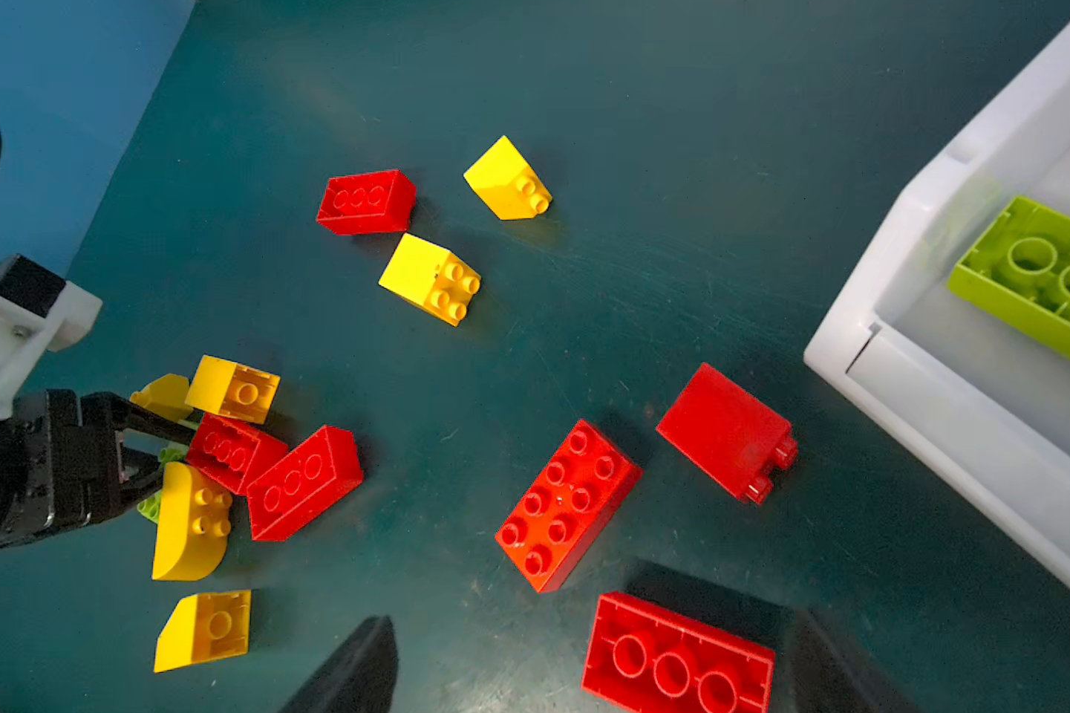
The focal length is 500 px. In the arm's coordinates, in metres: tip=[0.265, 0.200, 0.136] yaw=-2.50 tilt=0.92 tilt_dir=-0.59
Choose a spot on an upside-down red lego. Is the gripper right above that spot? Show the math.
Upside-down red lego: at (678, 679)
Spot straight below the gripper: (692, 600)
Offset right in the picture ≈ -0.004 m
Offset up in the picture ≈ -0.024 m
Picture right, in the arm's axes = (cos(yaw), sin(yaw)) = (cos(-2.50), sin(-2.50)) = (-0.801, -0.598)
Picture up, in the arm's axes = (-sin(yaw), cos(yaw)) = (0.598, -0.801)
Move = offset right * picture right + offset up * picture up = -0.004 * (-0.801, -0.598) + (-0.024) * (0.598, -0.801) = (-0.011, 0.022) m
Goal = tip + move = (0.265, 0.200) + (-0.011, 0.022) = (0.254, 0.222) m
Distance to move = sqrt((-0.011)^2 + 0.022^2) = 0.025 m
Lined up (within 0.02 m)? 0.025 >= 0.02, so no
